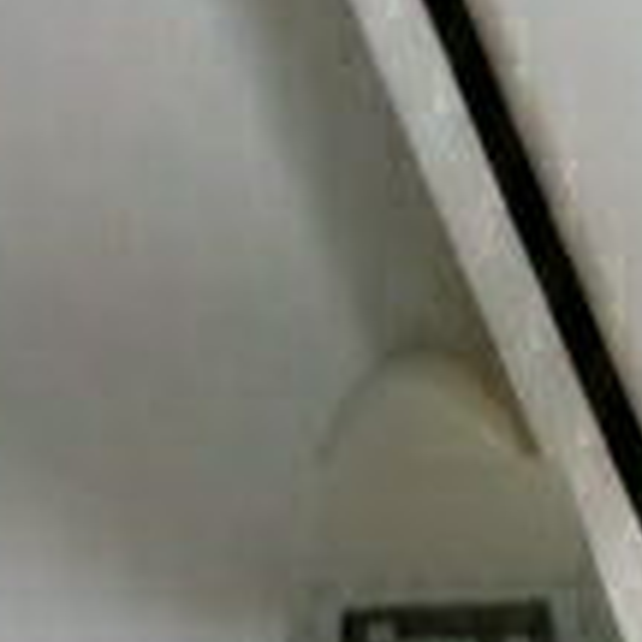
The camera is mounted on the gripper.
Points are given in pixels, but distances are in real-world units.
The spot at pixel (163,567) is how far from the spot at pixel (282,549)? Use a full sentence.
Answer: The straight-line distance between the spot at pixel (282,549) and the spot at pixel (163,567) is 1.7 centimeters.
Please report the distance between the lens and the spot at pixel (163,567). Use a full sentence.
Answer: From the lens, the spot at pixel (163,567) is about 13.6 centimeters away.
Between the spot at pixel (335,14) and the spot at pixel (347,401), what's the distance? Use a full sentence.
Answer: The spot at pixel (335,14) and the spot at pixel (347,401) sit about 3.0 centimeters from each other.
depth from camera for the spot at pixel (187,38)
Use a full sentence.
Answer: The photo places the spot at pixel (187,38) at a depth of 12.8 centimeters.
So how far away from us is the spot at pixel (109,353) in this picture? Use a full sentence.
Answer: The estimated depth of the spot at pixel (109,353) from the camera is 13.3 centimeters.
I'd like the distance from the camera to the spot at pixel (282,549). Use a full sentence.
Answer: The distance between the lens and the spot at pixel (282,549) is 13.5 centimeters.
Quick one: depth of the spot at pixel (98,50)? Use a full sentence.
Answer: In camera coordinates, the spot at pixel (98,50) has a depth of 12.8 centimeters.
